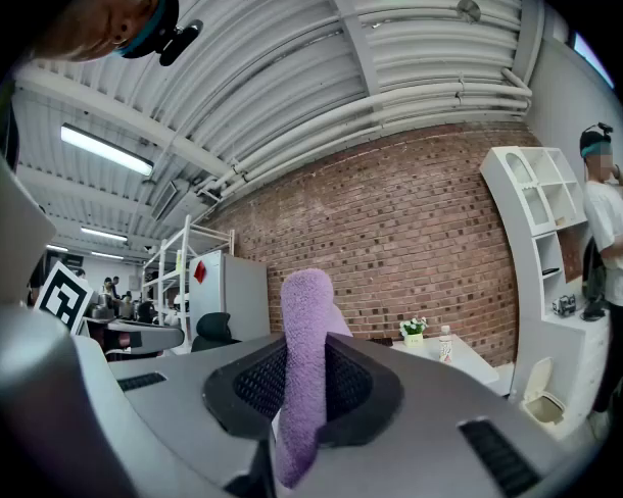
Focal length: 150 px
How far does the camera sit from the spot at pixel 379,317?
Depth: 40.7 inches.

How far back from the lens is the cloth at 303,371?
Roughly 3.2 inches.

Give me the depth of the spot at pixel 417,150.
That's 44.1 inches.

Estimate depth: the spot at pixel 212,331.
Maybe 30.2 inches.

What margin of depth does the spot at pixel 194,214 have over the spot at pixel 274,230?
21.6 inches, approximately.

